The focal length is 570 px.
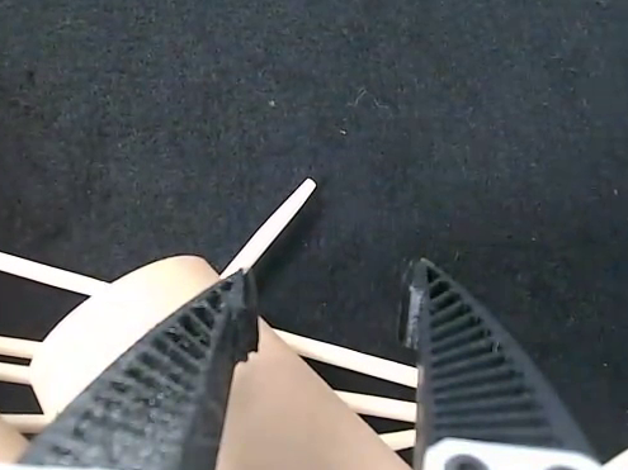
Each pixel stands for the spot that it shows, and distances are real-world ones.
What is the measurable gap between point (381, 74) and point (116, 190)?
0.10m

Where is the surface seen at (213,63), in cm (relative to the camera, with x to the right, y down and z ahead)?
(-3.7, -6.3, 20.7)

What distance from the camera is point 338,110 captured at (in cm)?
19.9

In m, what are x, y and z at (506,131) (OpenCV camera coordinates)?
(0.064, -0.035, 0.192)

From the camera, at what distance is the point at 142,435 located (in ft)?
0.28

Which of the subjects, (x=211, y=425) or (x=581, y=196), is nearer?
(x=211, y=425)

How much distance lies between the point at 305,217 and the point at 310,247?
0.035 feet

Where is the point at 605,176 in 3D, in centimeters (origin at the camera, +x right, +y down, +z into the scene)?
(9.3, -1.9, 18.6)

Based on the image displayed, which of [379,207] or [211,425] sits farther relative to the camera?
[379,207]

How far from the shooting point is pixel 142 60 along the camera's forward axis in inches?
8.31

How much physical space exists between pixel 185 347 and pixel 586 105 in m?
0.15

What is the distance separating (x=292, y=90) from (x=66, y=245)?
0.317 feet

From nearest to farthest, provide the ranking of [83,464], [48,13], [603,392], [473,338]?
[83,464] < [473,338] < [603,392] < [48,13]

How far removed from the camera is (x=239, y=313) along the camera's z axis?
0.12 metres

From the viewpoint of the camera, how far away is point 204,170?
0.20m

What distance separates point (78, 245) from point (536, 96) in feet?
0.54

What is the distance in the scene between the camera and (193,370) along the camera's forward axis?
0.10 metres

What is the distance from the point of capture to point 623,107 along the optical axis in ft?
0.62

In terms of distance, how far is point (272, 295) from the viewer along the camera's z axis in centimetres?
18.9

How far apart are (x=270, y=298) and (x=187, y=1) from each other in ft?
0.38

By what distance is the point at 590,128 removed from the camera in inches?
7.45

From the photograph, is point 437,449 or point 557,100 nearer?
point 437,449

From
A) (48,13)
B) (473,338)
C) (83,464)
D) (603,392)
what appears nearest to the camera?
(83,464)
